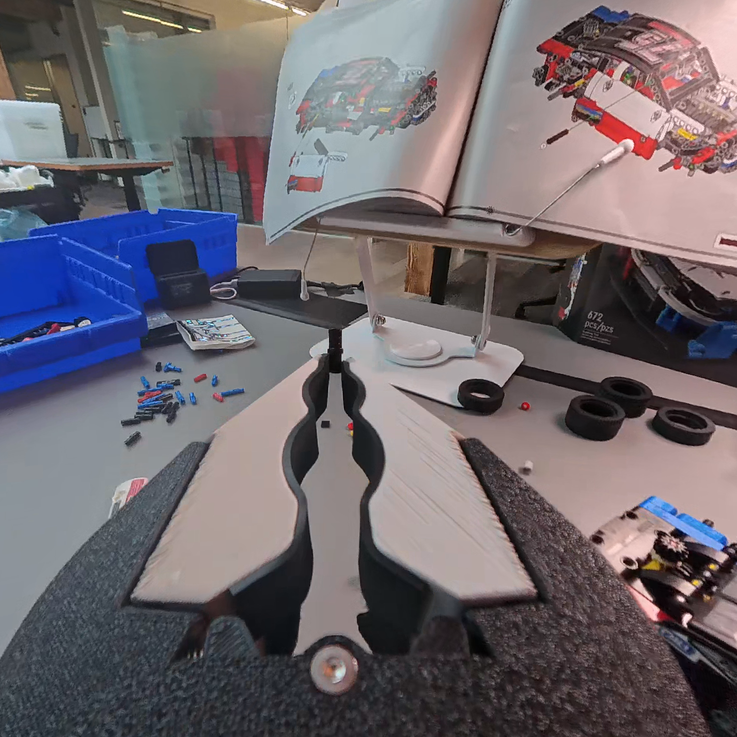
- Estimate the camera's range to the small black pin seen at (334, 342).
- Approximately 14.7 centimetres.
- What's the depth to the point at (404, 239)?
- Looks like 41.9 centimetres.
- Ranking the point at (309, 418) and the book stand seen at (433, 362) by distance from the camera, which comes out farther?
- The book stand seen at (433, 362) is the more distant one.
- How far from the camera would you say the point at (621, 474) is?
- Looks like 34.0 centimetres.
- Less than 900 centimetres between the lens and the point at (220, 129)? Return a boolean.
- True
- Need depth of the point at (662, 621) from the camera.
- Maybe 17.4 centimetres.
